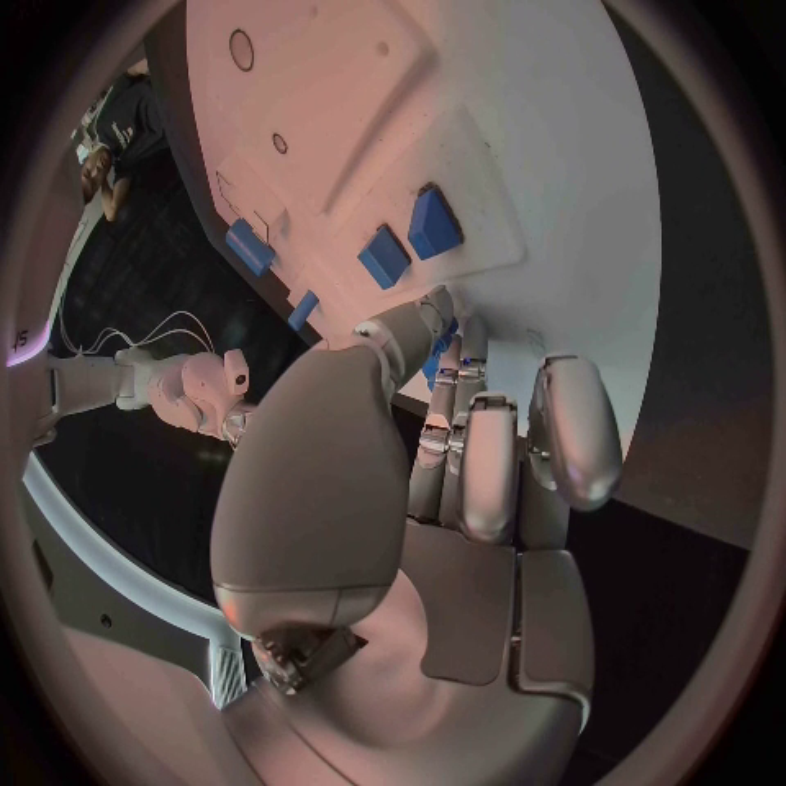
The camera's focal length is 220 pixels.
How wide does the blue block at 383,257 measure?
2.0 cm
